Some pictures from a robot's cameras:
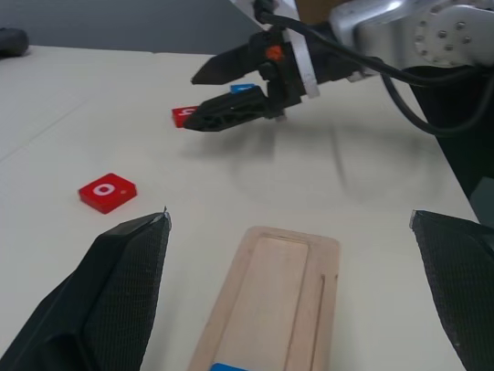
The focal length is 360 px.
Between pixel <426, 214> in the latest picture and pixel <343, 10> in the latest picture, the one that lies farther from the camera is pixel <343, 10> in the latest picture.
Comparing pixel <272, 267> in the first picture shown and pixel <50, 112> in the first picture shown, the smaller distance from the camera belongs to pixel <272, 267> in the first picture shown.
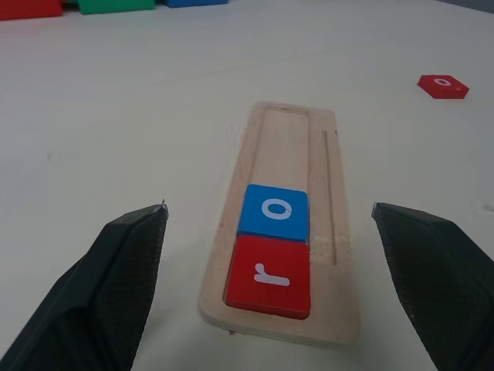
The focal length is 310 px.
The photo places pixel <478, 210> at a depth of 6.4 inches.
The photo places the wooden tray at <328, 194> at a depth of 6.3 inches.
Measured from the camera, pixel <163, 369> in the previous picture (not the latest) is 6.3 inches away.
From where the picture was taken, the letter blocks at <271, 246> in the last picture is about 5.0 inches away.
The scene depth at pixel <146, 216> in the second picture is 3.4 inches.
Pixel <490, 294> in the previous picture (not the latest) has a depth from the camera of 2.7 inches.
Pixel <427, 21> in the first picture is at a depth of 9.7 inches.
